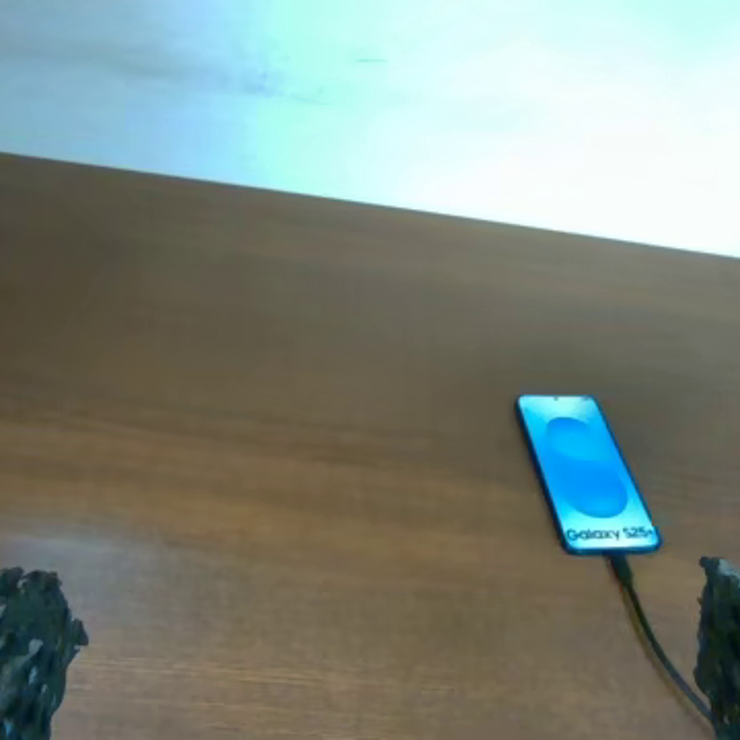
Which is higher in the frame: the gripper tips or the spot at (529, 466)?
the spot at (529, 466)
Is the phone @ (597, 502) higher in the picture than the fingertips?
yes
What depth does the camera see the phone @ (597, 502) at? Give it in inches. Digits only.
20.0
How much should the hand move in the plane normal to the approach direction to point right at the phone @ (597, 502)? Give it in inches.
right by 6.2, down by 9.5
